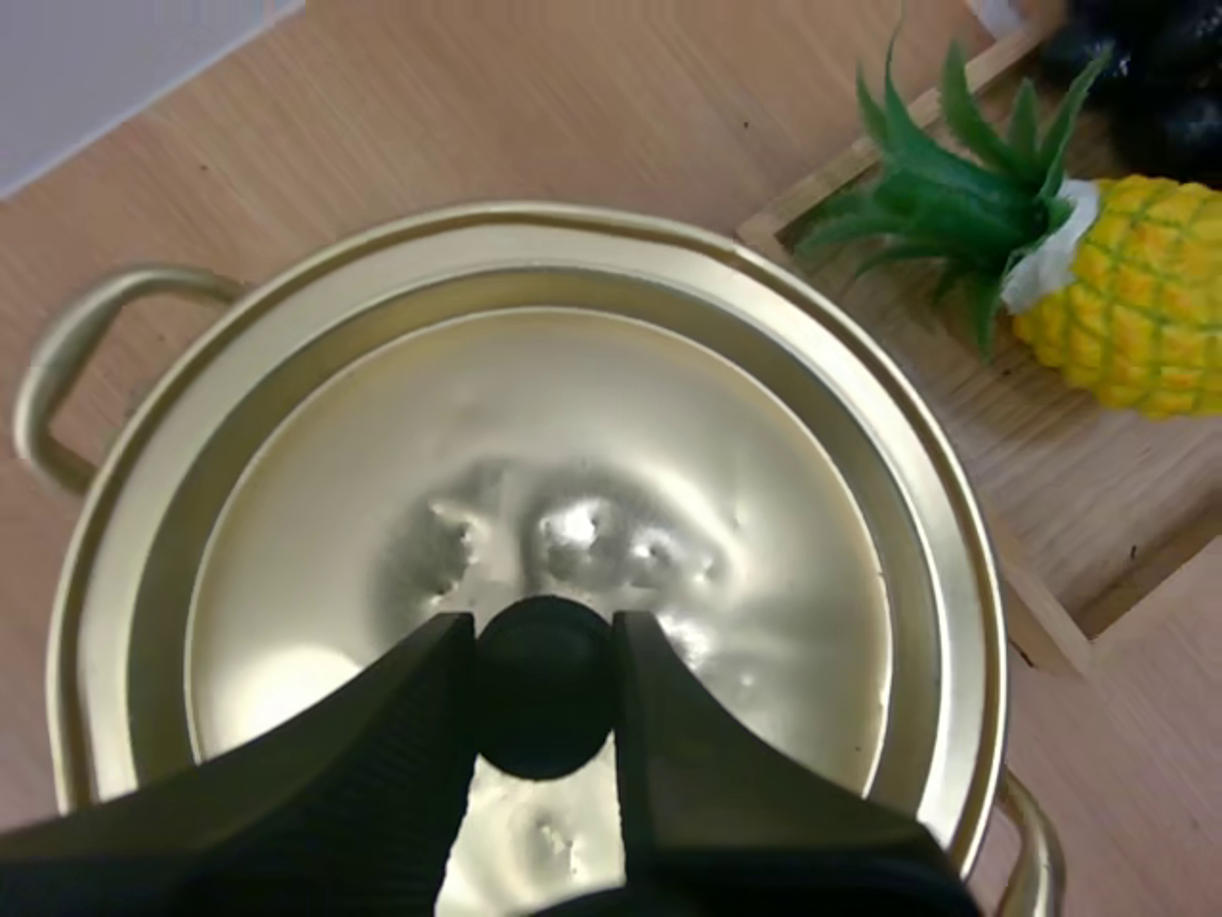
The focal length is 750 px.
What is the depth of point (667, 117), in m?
0.24
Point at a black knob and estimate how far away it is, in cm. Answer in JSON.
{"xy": [543, 692], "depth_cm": 11.5}
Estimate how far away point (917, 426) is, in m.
0.14
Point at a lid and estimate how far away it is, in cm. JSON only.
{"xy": [573, 459], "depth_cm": 14.7}
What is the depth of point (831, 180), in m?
0.21
